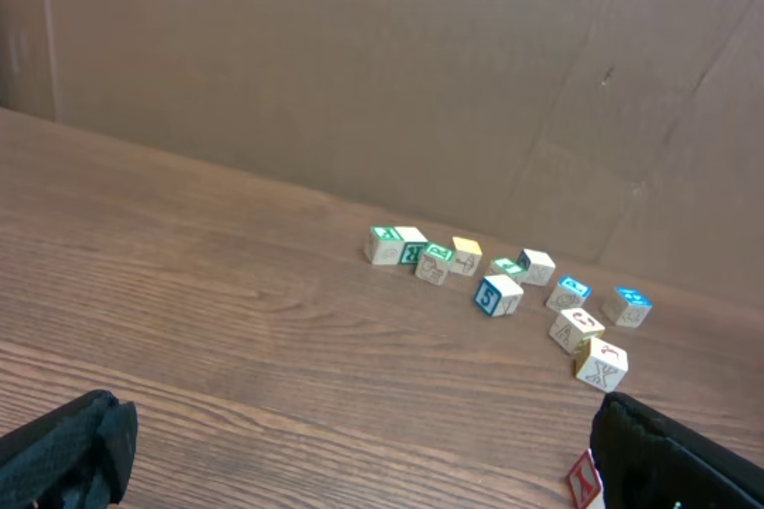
Trimming one side off the image so that the ball block at (x=497, y=297) is cut out, which side goes, the left or right?
Right.
Which way should the white cube at (x=602, y=359) slide to reach the nearer side edge of the photo, left or right?
Right.
